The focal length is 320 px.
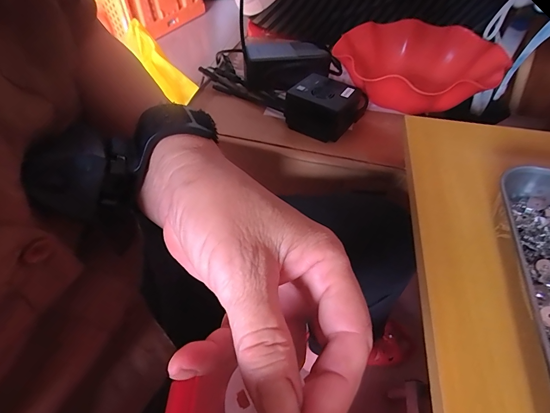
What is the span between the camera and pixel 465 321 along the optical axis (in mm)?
202

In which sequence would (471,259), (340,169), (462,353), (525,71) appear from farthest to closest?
(525,71), (340,169), (471,259), (462,353)

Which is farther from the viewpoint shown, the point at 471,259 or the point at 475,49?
the point at 475,49

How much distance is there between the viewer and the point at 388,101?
0.44m

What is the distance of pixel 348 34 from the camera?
49.9 centimetres

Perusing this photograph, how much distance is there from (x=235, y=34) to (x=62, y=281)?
240.8 centimetres

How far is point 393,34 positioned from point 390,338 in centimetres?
55.4

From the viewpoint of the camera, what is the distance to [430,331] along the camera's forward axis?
0.683ft

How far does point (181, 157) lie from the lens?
0.15m

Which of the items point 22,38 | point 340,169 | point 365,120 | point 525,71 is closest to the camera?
point 22,38

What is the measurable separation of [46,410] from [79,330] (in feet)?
0.11

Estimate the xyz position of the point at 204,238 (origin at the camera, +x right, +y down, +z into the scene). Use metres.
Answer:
(-0.027, 0.012, 0.125)

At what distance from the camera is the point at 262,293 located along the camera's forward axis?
0.12m

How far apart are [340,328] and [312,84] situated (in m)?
0.37

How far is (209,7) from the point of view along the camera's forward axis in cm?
230.2

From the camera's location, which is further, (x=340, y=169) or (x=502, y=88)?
(x=502, y=88)

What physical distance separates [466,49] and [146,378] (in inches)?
22.72

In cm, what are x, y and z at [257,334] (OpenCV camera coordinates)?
(-0.6, 4.5, 11.3)

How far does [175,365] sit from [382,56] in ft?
1.81

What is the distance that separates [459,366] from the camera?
0.19 meters

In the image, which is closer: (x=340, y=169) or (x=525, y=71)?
(x=340, y=169)

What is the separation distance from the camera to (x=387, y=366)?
667 mm

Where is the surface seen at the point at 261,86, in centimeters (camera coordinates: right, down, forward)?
(-2.1, -18.2, 49.2)
